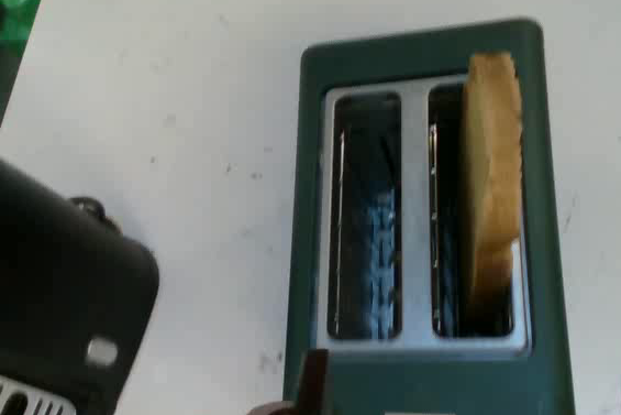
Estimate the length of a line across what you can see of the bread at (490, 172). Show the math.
Physical span ≈ 12.1 cm
Endpoints: (490, 54), (490, 316)
Apparent span = 316 - 54 = 262 px
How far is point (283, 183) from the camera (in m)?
0.512
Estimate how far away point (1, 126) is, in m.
0.595
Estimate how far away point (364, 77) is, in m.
0.345
